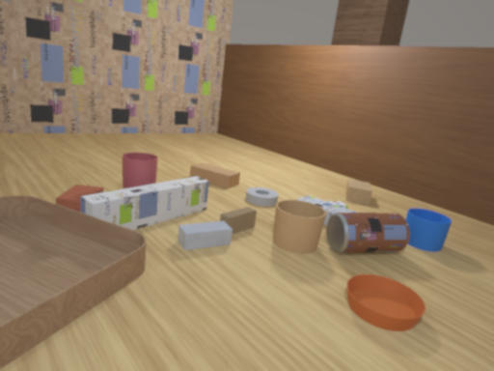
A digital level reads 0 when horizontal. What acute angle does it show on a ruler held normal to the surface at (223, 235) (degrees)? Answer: 1
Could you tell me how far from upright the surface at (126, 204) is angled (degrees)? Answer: 0
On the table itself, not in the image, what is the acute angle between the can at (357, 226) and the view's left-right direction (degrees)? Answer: 16
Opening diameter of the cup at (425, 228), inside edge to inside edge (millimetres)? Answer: 69
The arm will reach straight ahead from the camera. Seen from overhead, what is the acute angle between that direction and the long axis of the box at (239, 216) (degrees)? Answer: 41
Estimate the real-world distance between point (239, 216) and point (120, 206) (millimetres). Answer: 192
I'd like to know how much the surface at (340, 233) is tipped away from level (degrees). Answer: 90
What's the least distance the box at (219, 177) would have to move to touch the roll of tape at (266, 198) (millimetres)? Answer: 60
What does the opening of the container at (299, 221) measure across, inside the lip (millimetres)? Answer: 76
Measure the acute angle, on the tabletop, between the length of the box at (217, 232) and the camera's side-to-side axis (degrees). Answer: 28
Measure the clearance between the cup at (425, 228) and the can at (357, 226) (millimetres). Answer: 44
